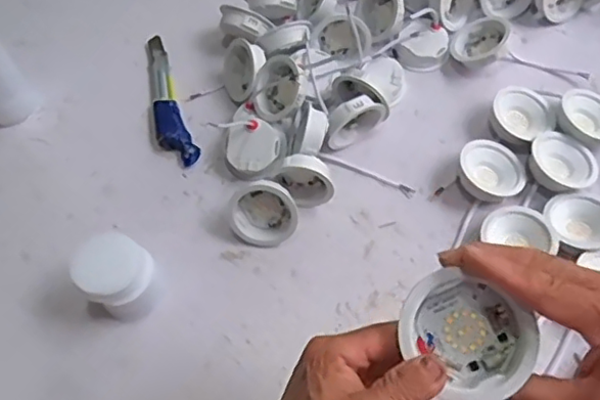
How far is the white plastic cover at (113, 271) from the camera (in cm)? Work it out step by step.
Edges: (75, 250), (155, 302)
True size across the view: about 9.3 cm
Size in pixels = sqrt((155 - 75)^2 + (302 - 250)^2) = 95 px
Focal length: about 610 px
Depth = focal length * true size / size in pixels = 610 * 9.3 / 95 = 59.7 cm
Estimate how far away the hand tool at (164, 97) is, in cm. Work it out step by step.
Edges: (148, 40), (191, 166)
True size across the view: about 16.2 cm
Size in pixels = sqrt((191 - 148)^2 + (166 - 40)^2) = 133 px
Depth = focal length * true size / size in pixels = 610 * 16.2 / 133 = 74.3 cm
